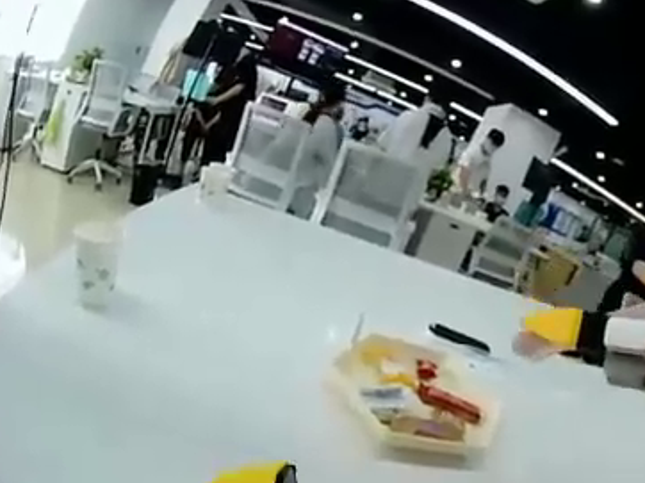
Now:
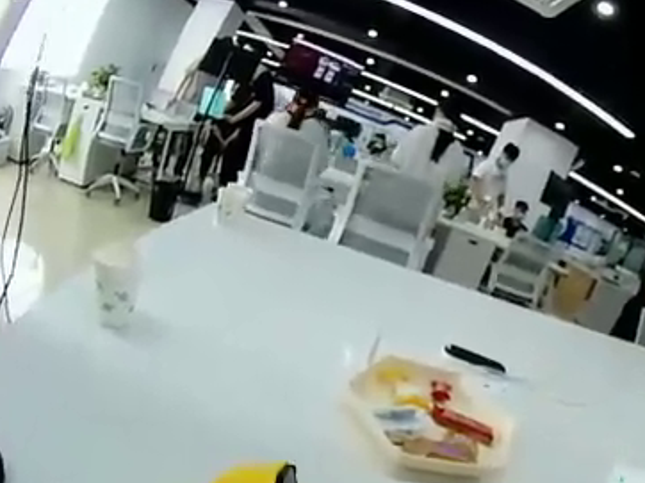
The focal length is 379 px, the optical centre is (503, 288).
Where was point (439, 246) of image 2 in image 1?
[420, 229]
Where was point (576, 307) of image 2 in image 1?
[556, 292]
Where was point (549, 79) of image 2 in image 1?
[535, 65]
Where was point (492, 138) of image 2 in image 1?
[475, 123]
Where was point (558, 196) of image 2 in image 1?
[540, 182]
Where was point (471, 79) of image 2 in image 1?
[455, 64]
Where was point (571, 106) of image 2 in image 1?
[555, 92]
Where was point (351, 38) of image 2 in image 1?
[336, 21]
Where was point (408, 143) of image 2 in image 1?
[396, 128]
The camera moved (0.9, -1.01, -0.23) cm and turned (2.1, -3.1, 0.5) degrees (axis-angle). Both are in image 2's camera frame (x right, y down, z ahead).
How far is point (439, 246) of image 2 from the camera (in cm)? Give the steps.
In image 1: (420, 229)
Lens distortion: small
With the camera's turn undone = (420, 229) rotated by (-2.1, 3.1, -0.5) degrees = (441, 244)
Disparity in x = 441 - 439 = 2 px, too small to triangulate
Depth by eye ≈ 291.8 cm
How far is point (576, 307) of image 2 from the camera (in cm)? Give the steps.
In image 1: (556, 292)
Lens distortion: small
With the camera's turn undone = (556, 292) rotated by (-2.1, 3.1, -0.5) degrees = (577, 305)
Disparity in y = 305 - 307 = -2 px, too small to triangulate
Depth by eye ≈ 480.9 cm
